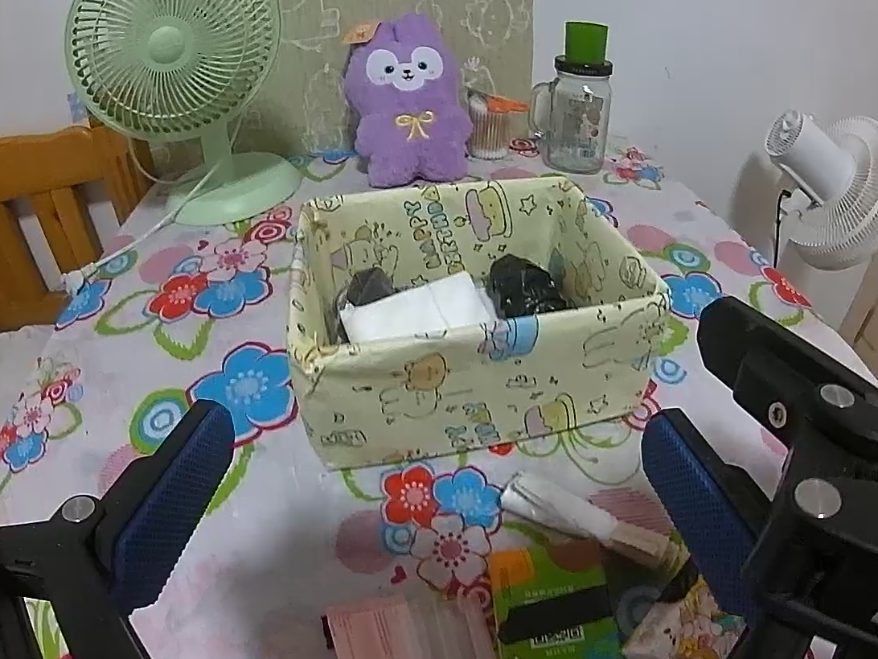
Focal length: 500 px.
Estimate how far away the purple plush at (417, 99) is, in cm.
59.1
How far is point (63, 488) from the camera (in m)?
0.230
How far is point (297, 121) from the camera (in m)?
0.648
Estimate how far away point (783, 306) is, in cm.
37.2
